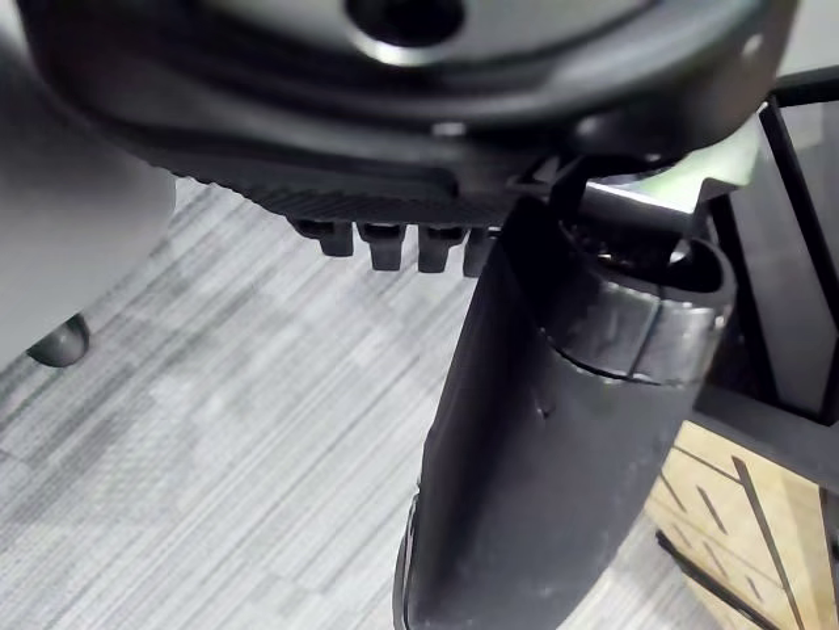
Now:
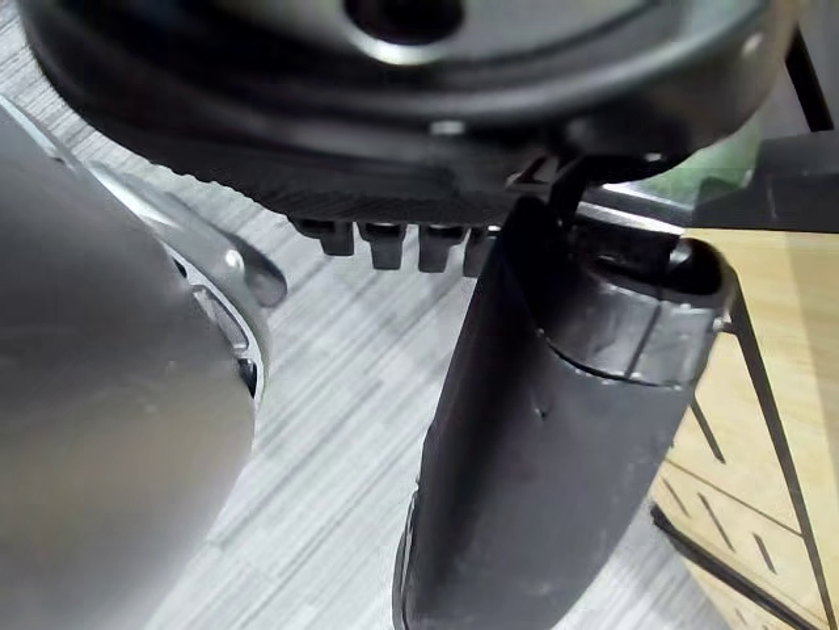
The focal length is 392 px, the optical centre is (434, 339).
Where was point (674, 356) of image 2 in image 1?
on the gripper
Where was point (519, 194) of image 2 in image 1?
on the gripper
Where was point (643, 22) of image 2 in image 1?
on the gripper
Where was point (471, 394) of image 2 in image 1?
on the gripper
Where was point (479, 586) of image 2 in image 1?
on the gripper
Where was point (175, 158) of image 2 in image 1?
on the gripper
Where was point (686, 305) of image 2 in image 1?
on the gripper
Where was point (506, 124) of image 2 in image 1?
on the gripper
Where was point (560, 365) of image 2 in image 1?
on the gripper
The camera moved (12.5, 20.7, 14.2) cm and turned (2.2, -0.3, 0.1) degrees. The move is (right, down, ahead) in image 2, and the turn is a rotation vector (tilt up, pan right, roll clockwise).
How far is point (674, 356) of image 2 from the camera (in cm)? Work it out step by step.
Same point in image 1: it moves with the camera, so can't triangulate
Estimated depth ~ 4.7 cm
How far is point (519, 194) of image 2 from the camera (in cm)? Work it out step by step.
Same point in image 1: it moves with the camera, so can't triangulate
Estimated depth ~ 5.8 cm
